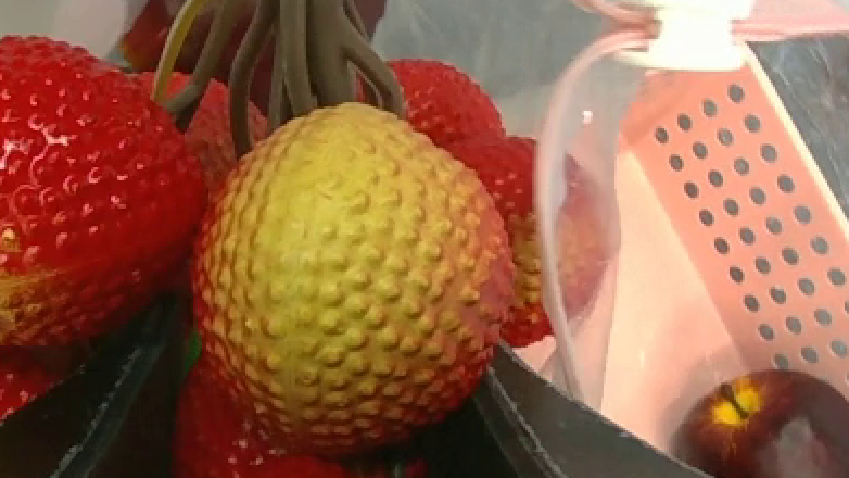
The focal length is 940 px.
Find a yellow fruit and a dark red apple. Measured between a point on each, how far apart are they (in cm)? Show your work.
Yellow fruit: at (352, 244), depth ≈ 10.2 cm
Dark red apple: at (780, 439), depth ≈ 37.2 cm
Offset in the image plane ≈ 20.1 cm
Depth offset = 37.2 − 10.2 = 27.0 cm
Total distance = √(offset in the image plane² + depth offset²) = √(20.1² + 27.0²) = 33.7 cm
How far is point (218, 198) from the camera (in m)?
0.119
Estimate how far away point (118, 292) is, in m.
0.119
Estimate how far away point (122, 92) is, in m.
0.125
